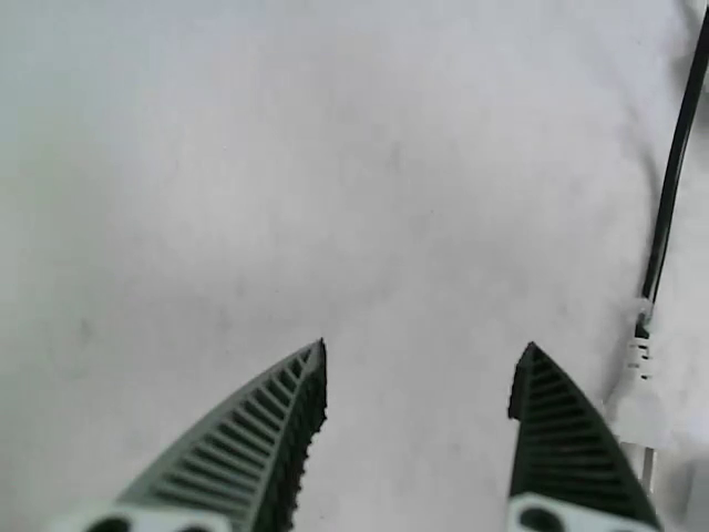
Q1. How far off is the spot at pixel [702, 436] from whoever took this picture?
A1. 18.4 cm.

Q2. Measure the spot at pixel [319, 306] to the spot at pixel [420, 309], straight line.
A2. 4.1 cm.

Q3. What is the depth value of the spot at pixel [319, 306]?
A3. 20.3 cm.

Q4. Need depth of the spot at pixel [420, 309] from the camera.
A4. 20.0 cm.

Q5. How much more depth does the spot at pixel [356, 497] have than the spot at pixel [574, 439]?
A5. 9.8 cm.

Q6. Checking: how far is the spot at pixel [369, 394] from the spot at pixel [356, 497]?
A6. 3.7 cm.

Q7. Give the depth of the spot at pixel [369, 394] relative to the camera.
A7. 19.4 cm.

